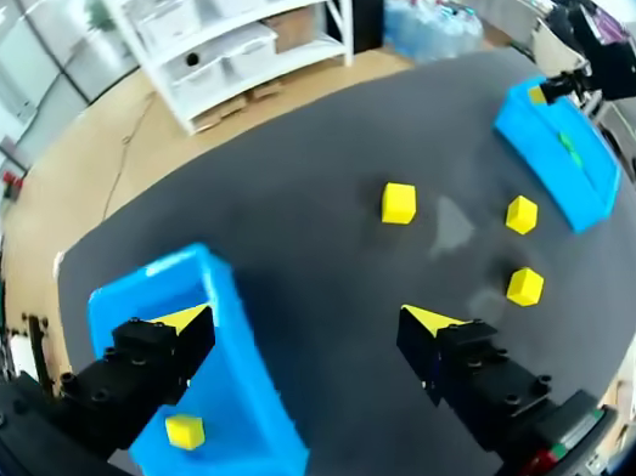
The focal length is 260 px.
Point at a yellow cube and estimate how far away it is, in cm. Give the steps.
Location: (399, 198)
Edges: (398, 183), (398, 222)
Size in the image = 222 − 183 = 39 px
Actual size ≈ 4.0 cm
Depth = focal length × actual size / size in the image = 260 × 4.0 / 39 = 26.7 cm
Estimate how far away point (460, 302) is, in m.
0.218
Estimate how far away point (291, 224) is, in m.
0.280
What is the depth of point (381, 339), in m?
0.218
